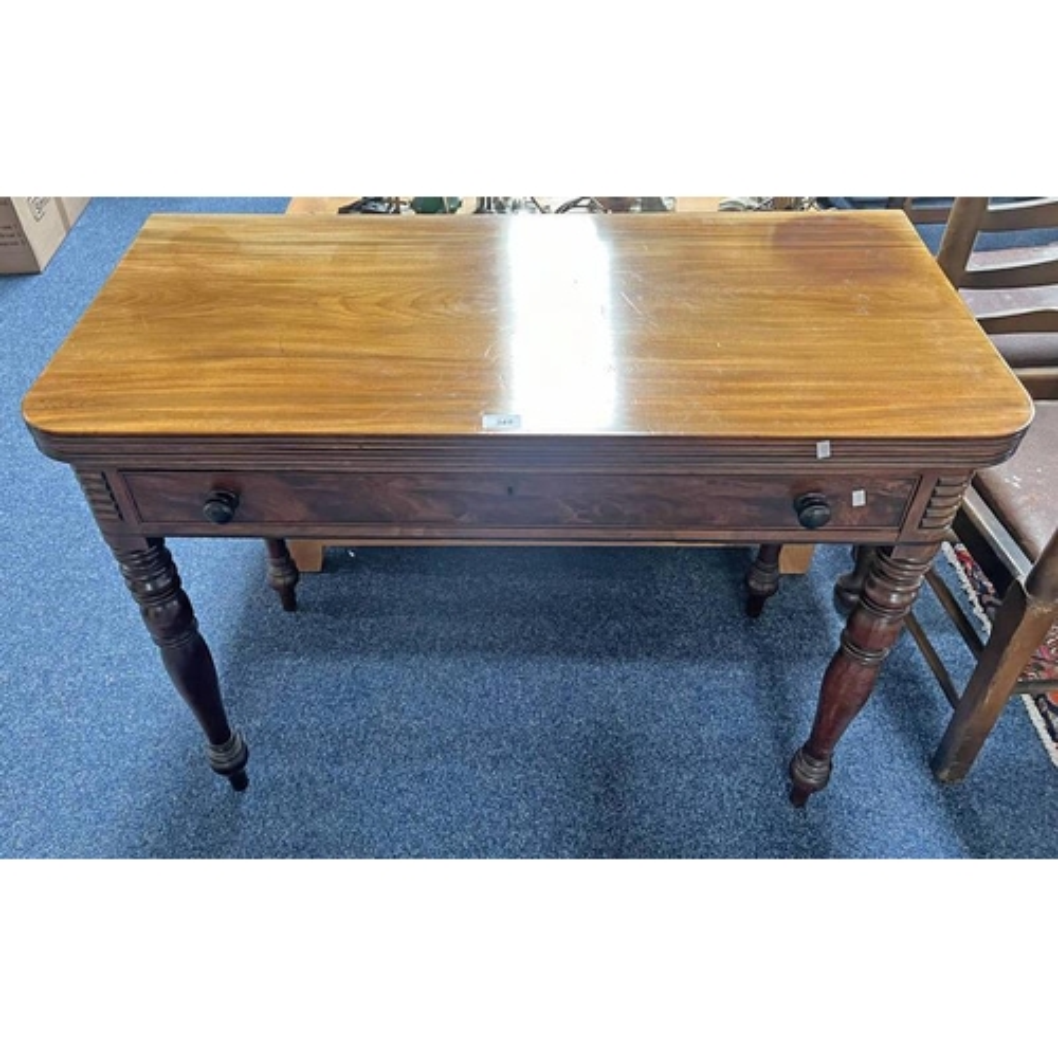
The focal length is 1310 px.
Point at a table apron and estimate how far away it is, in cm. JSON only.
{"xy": [530, 506], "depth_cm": 128.5}
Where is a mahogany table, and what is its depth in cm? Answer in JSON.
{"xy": [532, 407], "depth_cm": 123.4}
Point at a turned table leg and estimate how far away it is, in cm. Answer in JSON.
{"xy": [860, 659], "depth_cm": 140.3}
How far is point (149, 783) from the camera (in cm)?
164.6
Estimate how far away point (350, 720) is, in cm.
172.2
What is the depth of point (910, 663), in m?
1.794
